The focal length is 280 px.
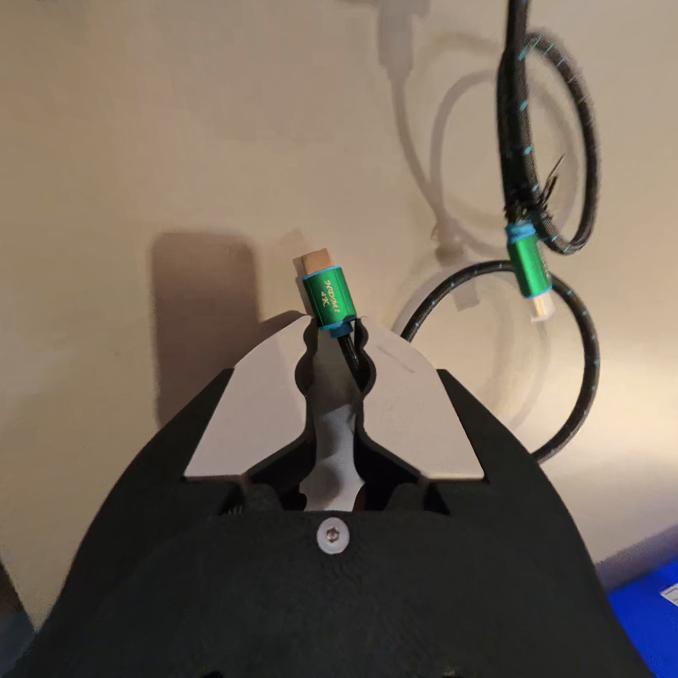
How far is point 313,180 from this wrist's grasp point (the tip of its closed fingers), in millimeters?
78

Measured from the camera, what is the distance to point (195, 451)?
0.069 m

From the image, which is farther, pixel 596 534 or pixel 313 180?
pixel 596 534

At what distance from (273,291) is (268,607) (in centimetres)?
12.9

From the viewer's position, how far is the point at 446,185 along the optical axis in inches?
6.57

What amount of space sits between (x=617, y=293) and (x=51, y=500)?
1.134 ft

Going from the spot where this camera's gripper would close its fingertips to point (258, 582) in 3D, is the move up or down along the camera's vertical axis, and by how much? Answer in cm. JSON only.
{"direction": "down", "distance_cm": 4.6}

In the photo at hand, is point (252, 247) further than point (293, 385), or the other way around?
point (252, 247)

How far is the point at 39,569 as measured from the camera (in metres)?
0.132

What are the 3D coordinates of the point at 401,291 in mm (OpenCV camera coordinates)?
(36, -28, 164)

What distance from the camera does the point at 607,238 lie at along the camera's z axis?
0.624 ft

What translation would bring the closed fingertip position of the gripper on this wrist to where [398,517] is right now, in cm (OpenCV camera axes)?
(1.2, 4.1, -9.2)

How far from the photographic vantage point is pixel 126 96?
0.134 meters

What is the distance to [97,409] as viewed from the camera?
136 mm

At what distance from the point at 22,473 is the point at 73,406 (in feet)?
0.119

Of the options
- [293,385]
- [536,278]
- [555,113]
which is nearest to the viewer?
[293,385]

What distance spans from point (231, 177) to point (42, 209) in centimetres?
8.5

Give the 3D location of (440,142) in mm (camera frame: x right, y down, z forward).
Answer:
(59, -114, 165)

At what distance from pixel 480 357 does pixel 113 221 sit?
8.23 inches

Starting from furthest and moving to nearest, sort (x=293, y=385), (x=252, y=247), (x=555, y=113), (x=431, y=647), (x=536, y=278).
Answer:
(x=555, y=113), (x=252, y=247), (x=536, y=278), (x=293, y=385), (x=431, y=647)

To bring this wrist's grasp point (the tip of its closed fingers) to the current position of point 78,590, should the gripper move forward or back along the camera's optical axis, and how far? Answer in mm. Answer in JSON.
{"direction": "back", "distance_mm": 98}

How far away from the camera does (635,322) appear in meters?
0.197

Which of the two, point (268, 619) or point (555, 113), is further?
point (555, 113)

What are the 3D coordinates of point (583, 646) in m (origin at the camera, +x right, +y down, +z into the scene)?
(0.033, 0.042, 0.039)

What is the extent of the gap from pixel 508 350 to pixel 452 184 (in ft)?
0.348

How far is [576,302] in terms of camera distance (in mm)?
182

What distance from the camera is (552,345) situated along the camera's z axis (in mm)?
185
